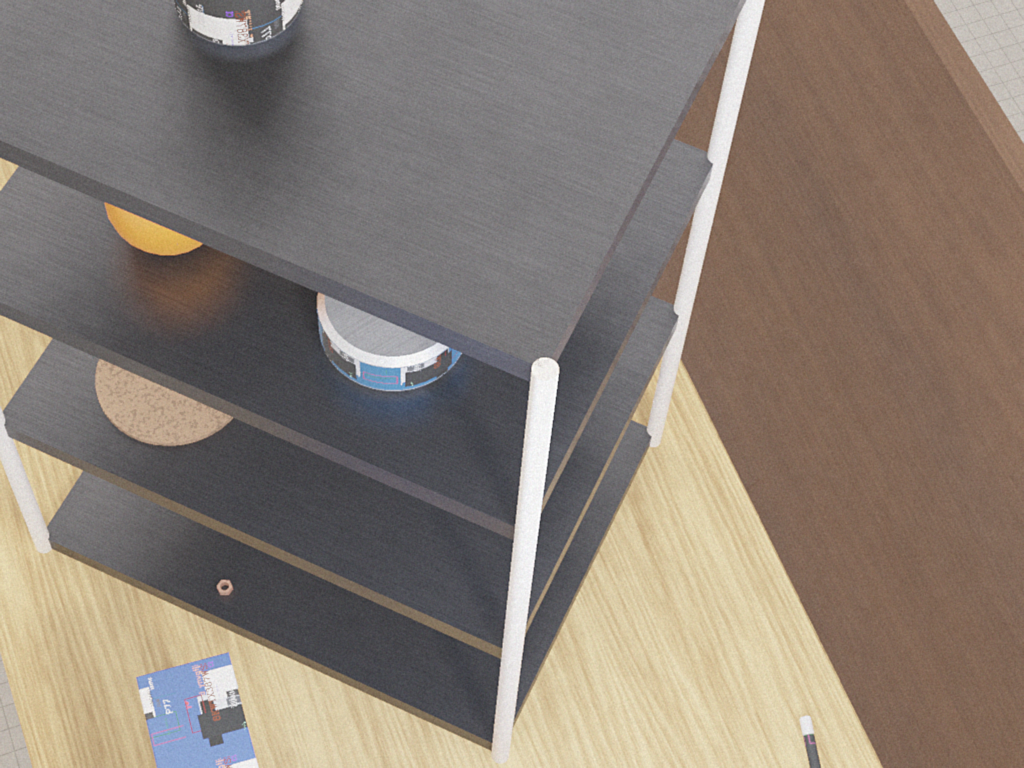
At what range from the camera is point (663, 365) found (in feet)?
4.60

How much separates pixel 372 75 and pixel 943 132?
1.782 feet

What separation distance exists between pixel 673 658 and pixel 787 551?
0.57 m

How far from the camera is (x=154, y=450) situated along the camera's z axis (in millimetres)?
1269

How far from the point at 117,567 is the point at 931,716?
2.459 ft

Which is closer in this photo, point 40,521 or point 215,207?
point 215,207

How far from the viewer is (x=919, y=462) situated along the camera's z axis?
5.210 feet

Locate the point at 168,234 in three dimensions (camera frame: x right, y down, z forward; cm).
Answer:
(-19.3, -8.4, 109.2)

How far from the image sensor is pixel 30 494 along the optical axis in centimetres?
136.2

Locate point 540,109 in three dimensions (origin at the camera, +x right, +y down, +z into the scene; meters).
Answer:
(0.014, -0.138, 0.977)

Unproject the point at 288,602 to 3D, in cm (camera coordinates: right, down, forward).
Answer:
(-16.2, 15.9, 141.0)

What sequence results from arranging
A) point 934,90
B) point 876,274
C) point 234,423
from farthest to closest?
point 876,274
point 934,90
point 234,423

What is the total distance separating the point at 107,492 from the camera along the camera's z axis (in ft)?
4.75

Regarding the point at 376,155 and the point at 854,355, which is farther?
the point at 854,355

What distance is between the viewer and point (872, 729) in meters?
1.89

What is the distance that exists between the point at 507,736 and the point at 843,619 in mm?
632

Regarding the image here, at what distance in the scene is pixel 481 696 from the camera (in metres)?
1.38

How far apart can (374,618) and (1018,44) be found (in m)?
1.88

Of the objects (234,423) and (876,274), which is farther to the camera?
(876,274)

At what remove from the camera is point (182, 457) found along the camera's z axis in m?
1.27

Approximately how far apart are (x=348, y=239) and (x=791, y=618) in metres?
0.63

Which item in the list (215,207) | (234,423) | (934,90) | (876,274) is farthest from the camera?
(876,274)

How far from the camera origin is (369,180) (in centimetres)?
95.1
